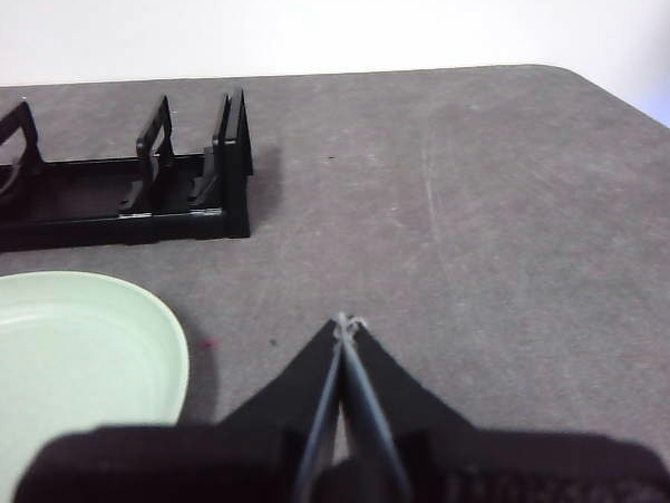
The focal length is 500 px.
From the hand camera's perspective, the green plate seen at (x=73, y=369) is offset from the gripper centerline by 9.6 centimetres down.
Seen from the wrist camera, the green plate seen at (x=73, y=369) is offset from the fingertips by 14.9 centimetres left.
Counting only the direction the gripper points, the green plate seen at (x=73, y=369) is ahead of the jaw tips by 11.5 centimetres.
